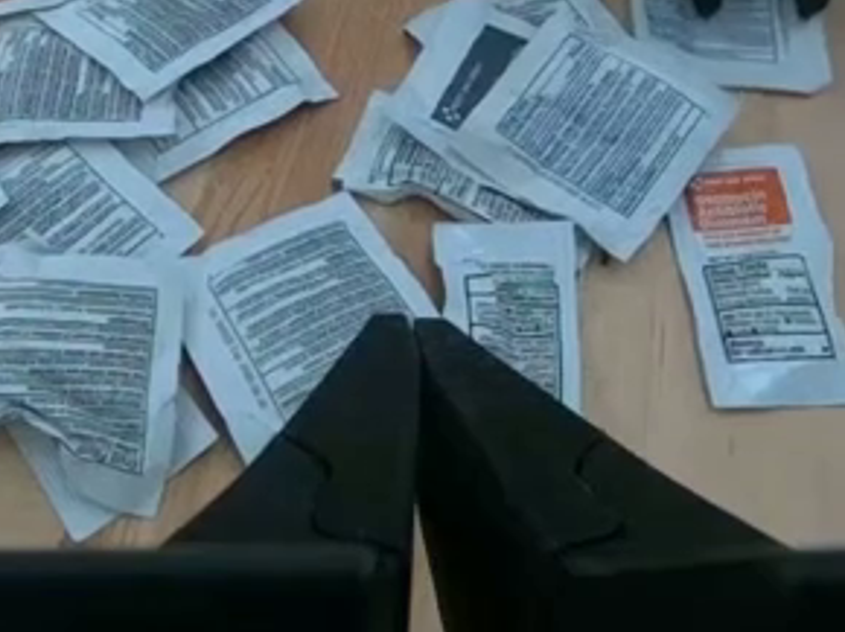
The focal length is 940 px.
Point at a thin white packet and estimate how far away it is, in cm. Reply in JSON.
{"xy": [750, 45], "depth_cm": 24.6}
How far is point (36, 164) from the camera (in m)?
0.220
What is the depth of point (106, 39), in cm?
23.7
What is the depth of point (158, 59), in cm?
23.4
